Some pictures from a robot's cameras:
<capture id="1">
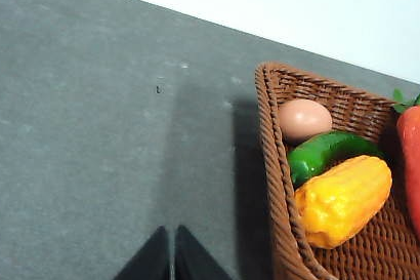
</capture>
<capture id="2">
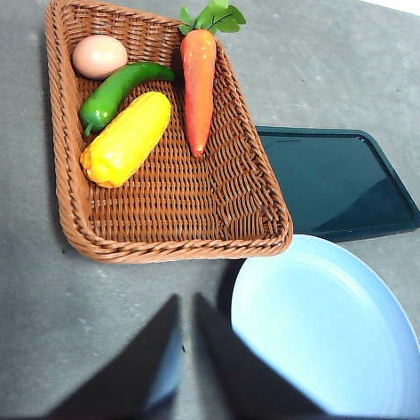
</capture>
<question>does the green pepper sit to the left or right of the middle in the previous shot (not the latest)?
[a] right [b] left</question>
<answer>a</answer>
